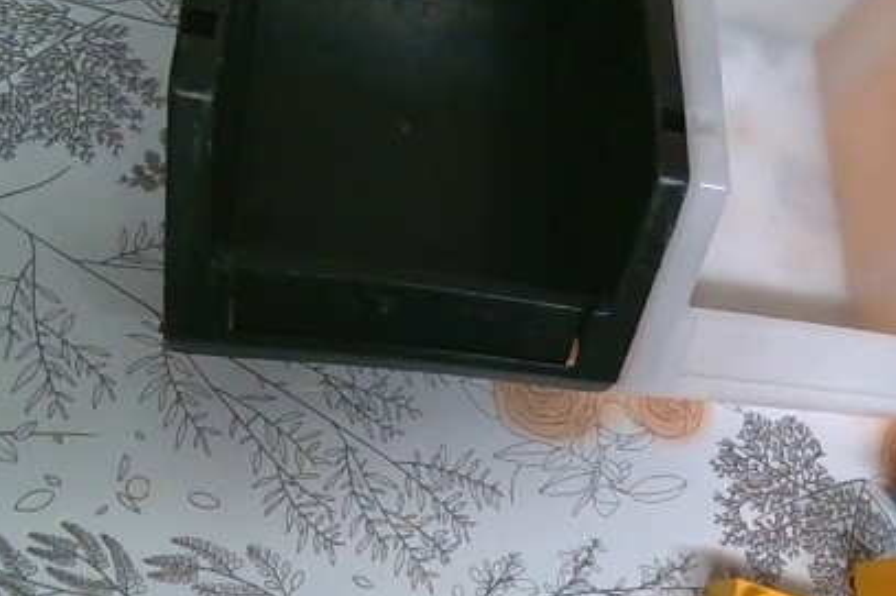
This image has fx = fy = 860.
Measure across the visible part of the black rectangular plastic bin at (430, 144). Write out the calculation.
Real span ≈ 12.1 cm
Opposite edges: (172, 105), (683, 118)
Apparent span = √((683 - 172)² + (118 - 105)²) = 511 px
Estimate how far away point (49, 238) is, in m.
0.233
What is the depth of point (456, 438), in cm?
25.6
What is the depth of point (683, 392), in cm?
25.2
